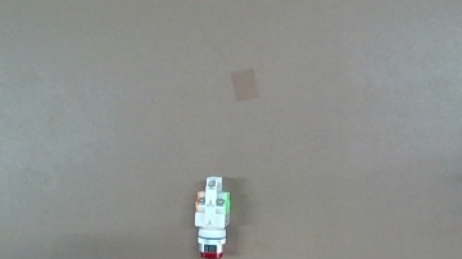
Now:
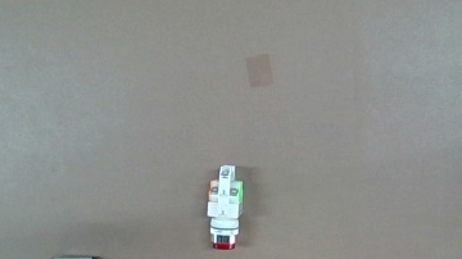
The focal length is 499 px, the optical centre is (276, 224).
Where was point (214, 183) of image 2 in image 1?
[201, 194]
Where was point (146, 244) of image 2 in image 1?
[136, 254]
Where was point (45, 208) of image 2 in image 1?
[37, 219]
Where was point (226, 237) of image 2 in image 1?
[213, 247]
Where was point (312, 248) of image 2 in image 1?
[298, 256]
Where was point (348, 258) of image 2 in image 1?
out of view
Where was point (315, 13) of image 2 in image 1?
[297, 29]
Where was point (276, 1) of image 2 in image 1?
[260, 18]
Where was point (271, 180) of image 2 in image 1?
[257, 190]
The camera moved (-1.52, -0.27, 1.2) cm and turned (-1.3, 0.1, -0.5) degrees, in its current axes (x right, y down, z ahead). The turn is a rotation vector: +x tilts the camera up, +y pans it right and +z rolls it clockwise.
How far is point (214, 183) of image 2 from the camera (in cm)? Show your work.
In image 1: (201, 194)
Lens distortion: small
With the camera's turn undone = (201, 194) rotated by (1.3, -0.1, 0.5) degrees = (200, 182)
Disparity in x = 200 - 214 = -14 px
Pixels from centre = 200 - 276 = -76 px
Depth = (focal length * move right - pixels from centre * move ahead) / disparity = (499 * (-1.52) - (-76) * 1.2) / (-14) = (-758.48 - (-91.2)) / (-14) = -667.28 / (-14) = 47.7 cm
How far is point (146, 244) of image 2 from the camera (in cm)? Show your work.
In image 1: (136, 254)
Lens distortion: small
With the camera's turn undone = (136, 254) rotated by (1.3, -0.1, 0.5) degrees = (135, 241)
Disparity in x = 135 - 146 = -11 px
Pixels from centre = 135 - 276 = -141 px
Depth = (focal length * move right - pixels from centre * move ahead) / disparity = (499 * (-1.52) - (-141) * 1.2) / (-11) = (-758.48 - (-169.2)) / (-11) = -589.28 / (-11) = 53.6 cm
